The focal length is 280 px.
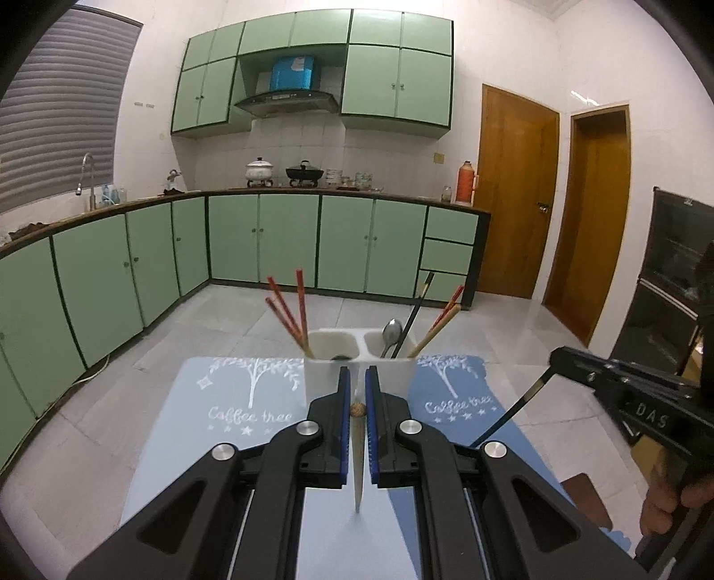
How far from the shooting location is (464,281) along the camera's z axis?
6.290ft

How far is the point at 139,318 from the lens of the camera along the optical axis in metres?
1.217

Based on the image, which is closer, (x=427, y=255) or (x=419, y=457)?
(x=419, y=457)

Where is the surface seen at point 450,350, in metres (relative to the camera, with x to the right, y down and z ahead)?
(0.533, 0.274, 1.510)

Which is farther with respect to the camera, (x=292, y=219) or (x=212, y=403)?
(x=292, y=219)

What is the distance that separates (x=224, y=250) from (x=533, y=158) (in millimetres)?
2874

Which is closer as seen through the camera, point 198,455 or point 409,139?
point 198,455

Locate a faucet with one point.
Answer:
(92, 199)

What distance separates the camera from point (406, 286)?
197.7cm

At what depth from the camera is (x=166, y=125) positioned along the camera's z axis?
5.082ft

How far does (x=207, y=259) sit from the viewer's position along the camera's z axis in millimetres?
1990

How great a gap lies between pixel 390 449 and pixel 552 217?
295.4 centimetres

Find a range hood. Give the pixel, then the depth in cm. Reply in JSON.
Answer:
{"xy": [286, 101], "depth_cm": 159.0}

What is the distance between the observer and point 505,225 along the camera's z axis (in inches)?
87.79

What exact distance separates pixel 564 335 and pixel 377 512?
2271 millimetres

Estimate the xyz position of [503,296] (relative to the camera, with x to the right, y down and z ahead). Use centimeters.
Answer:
(144.5, -7.0, 244.8)

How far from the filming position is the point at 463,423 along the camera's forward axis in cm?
38.2

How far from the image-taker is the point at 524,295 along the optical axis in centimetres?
249.4

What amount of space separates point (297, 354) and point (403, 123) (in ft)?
5.602
